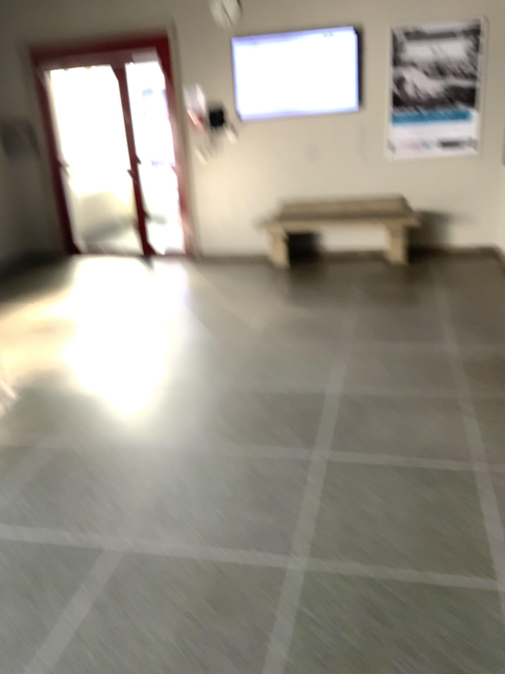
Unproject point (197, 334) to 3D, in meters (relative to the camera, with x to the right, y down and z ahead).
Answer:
(-0.43, 0.00, 4.30)

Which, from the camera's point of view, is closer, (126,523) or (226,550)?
(226,550)

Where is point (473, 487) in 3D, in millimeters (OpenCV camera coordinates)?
(901, 622, 2324)

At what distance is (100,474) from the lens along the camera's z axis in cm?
263

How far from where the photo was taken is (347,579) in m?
1.91

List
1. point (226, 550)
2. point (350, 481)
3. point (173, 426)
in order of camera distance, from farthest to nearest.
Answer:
point (173, 426) → point (350, 481) → point (226, 550)

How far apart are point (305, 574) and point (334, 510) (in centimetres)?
36

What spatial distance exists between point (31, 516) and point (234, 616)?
1049 millimetres

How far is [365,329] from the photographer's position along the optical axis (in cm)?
415

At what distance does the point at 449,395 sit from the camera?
3.08m

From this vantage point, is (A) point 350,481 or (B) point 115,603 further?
(A) point 350,481

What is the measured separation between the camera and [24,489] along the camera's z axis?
2568 mm

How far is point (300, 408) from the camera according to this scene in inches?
121

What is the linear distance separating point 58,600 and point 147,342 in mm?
2461

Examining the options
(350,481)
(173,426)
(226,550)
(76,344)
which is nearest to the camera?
(226,550)

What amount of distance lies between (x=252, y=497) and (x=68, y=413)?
139 centimetres

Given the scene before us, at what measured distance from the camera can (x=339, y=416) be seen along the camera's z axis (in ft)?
9.73

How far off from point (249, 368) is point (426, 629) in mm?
2108

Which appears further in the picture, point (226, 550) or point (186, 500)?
point (186, 500)

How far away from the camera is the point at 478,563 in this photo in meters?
1.94

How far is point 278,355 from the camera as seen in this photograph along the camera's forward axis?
3.80 meters

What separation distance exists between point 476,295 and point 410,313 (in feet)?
2.42

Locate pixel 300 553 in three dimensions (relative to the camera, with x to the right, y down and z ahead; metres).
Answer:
(0.17, 0.78, 2.04)
